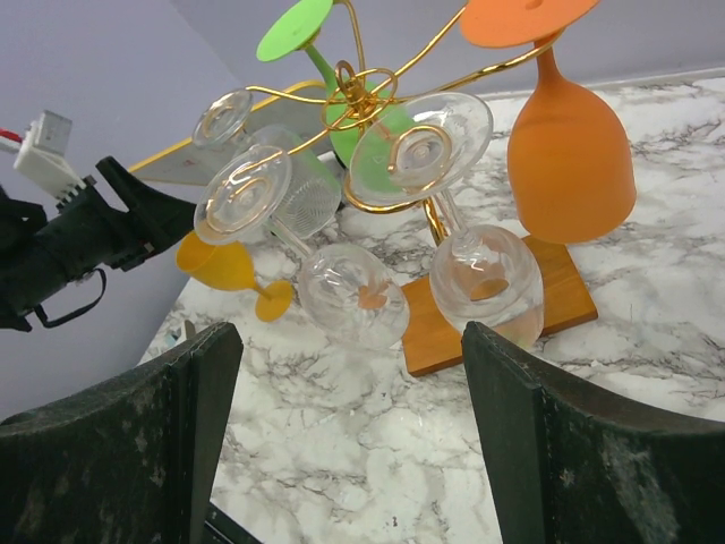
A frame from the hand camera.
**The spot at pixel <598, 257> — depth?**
19.4 in

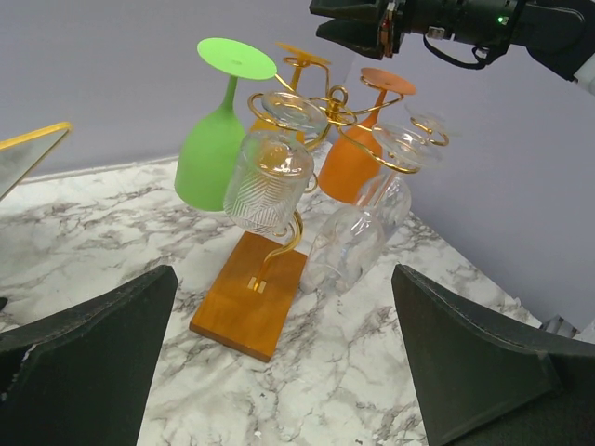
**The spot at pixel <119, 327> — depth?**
4.0 in

